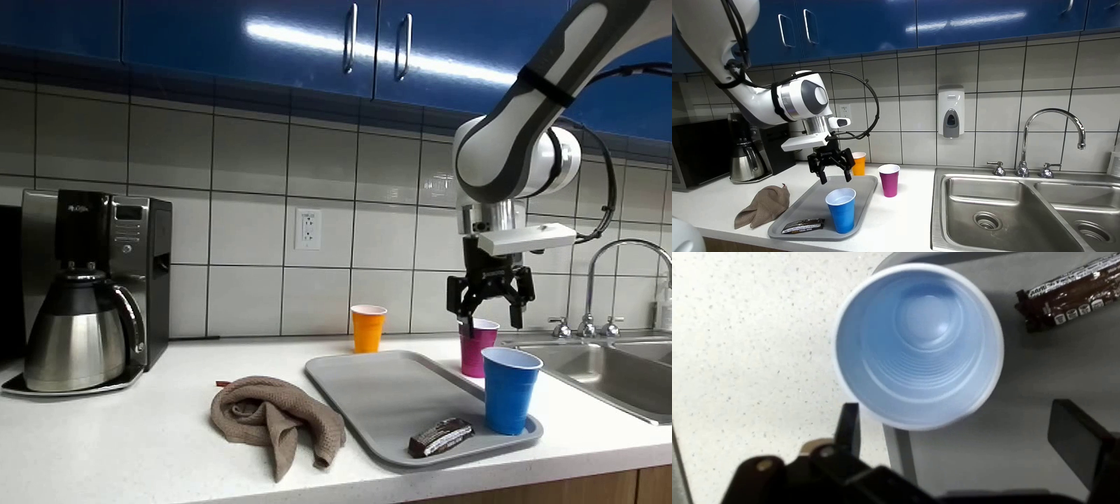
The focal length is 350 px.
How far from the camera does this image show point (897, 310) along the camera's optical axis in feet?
0.973

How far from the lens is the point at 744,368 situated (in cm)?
34.4

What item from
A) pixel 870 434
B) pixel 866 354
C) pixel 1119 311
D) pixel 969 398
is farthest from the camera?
pixel 870 434

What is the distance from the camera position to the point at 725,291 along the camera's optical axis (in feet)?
1.048

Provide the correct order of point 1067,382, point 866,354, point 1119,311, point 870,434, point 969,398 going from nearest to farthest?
point 969,398 < point 866,354 < point 1119,311 < point 1067,382 < point 870,434

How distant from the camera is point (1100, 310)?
28.2 centimetres

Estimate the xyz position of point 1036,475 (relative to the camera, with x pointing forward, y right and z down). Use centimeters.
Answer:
(34.0, 13.4, 9.3)

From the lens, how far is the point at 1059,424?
15.4cm

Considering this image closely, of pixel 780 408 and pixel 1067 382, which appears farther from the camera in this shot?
pixel 780 408

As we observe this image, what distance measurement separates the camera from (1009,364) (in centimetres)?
30.6

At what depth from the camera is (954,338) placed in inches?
11.45

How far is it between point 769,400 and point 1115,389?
1.044 feet

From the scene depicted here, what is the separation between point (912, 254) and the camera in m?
0.272

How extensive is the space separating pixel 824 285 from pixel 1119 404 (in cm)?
27.4

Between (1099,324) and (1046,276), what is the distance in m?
0.058

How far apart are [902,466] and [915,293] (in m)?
0.169

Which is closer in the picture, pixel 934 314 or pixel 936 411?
pixel 936 411

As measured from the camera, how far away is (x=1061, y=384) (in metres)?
0.306

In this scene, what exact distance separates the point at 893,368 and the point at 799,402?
13.5 centimetres

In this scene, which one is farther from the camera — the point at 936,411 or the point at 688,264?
the point at 688,264

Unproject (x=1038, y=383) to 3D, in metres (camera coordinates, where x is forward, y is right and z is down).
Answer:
(0.309, 0.124, 0.005)

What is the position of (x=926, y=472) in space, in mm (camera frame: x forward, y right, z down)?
(355, 31, 94)

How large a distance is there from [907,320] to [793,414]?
0.153m
